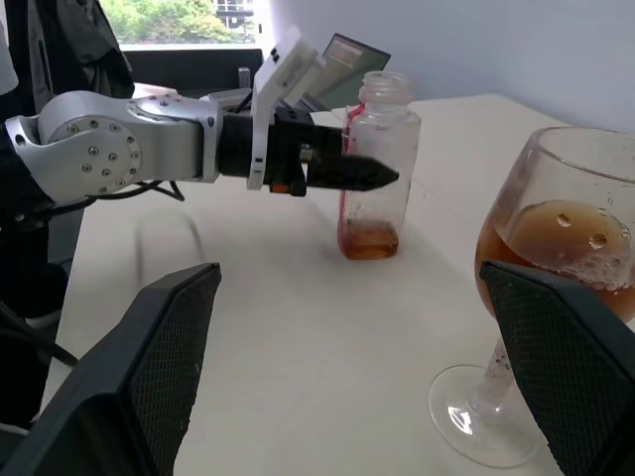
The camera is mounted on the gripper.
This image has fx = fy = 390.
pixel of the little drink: (x=370, y=238)
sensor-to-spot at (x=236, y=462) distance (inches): 8
